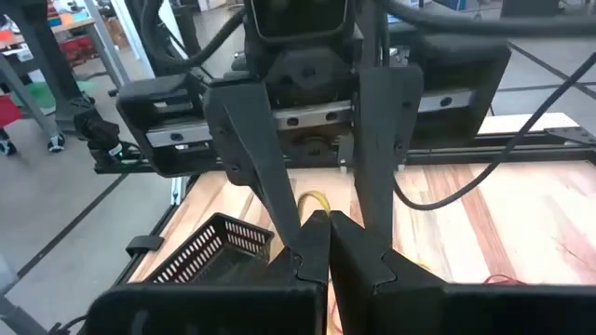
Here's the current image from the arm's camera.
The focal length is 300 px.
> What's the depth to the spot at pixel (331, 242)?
~8.6 cm.
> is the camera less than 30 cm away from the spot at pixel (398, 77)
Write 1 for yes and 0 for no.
1
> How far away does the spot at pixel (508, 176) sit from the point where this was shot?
~51.0 cm.
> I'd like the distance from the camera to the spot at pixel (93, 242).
~169.1 cm.
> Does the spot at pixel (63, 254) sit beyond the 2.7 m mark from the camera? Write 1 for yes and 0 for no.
0
